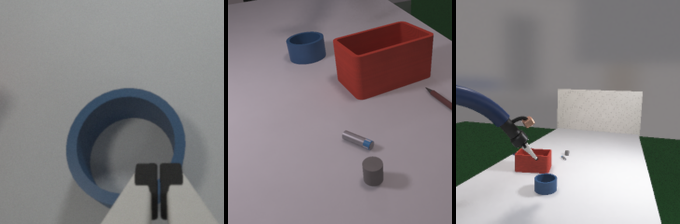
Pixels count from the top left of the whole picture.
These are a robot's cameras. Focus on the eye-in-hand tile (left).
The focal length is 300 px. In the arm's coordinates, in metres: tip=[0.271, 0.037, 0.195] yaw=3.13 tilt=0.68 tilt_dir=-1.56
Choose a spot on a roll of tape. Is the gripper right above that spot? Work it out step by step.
Roll of tape: pixel (109, 115)
Spot straight below the gripper: (162, 211)
Gap right in the picture ≈ -0.046 m
Gap up in the picture ≈ 0.078 m
Picture right, in the arm's axes = (cos(yaw), sin(yaw)) = (cos(3.13), sin(3.13)) = (-1.000, 0.012)
Picture up, in the arm's axes = (-sin(yaw), cos(yaw)) = (-0.012, -1.000)
Move = gap right × picture right + gap up × picture up = -0.046 × (-1.000, 0.012) + 0.078 × (-0.012, -1.000) = (0.045, -0.079) m
Goal = tip + move = (0.271, 0.037) + (0.045, -0.079) = (0.316, -0.042) m
Distance to move = √(0.045² + (-0.079)²) = 0.091 m
Lined up (within 0.02 m)? 0.091 ≥ 0.02, so no
